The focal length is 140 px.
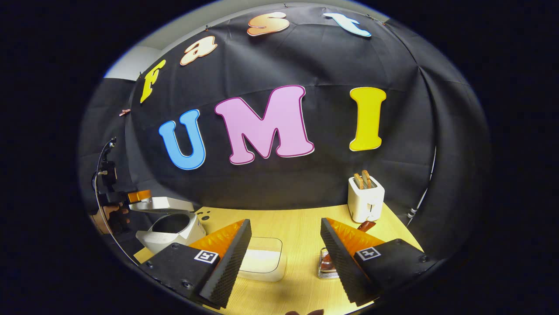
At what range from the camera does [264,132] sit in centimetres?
52.4

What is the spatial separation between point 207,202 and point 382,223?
37.14 inches

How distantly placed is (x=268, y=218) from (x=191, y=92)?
79.5 cm

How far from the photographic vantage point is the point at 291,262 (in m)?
0.357

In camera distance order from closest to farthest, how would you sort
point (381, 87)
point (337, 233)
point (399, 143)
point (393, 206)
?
point (337, 233) < point (381, 87) < point (399, 143) < point (393, 206)

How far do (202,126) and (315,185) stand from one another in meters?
0.595

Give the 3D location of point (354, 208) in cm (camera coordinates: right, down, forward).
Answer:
(30.4, 21.6, 48.3)

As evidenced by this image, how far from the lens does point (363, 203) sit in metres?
0.437

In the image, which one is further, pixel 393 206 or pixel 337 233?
pixel 393 206

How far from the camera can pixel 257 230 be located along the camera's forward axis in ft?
1.871

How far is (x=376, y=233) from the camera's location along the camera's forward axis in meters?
0.383

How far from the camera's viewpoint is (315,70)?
41.0cm

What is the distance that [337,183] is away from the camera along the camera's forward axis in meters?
0.608

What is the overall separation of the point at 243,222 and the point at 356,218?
1.732 ft

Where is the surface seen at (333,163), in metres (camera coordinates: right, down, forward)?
(0.227, 0.009, 0.566)

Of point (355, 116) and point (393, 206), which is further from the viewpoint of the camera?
point (393, 206)

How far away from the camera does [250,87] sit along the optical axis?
1.510 feet

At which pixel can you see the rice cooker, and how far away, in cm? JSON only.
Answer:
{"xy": [172, 227], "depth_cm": 36.2}
